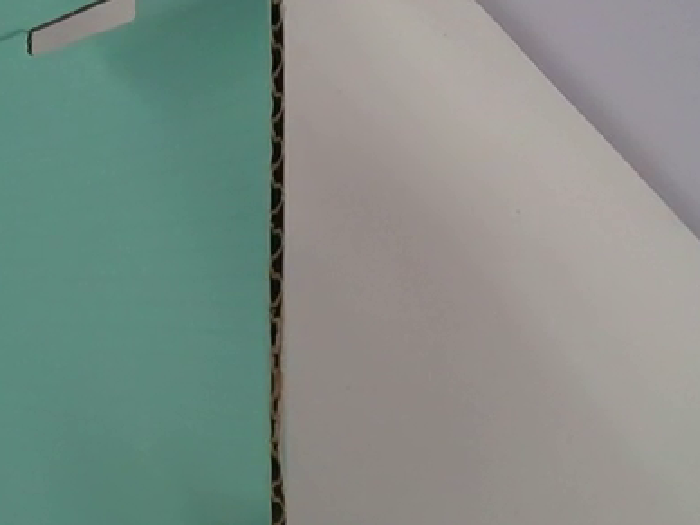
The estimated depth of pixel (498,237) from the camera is 384 millimetres.
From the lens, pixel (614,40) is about 450 millimetres away.
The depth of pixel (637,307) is 397 millimetres.
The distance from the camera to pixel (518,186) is 412 millimetres.
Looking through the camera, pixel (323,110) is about 384 millimetres away.
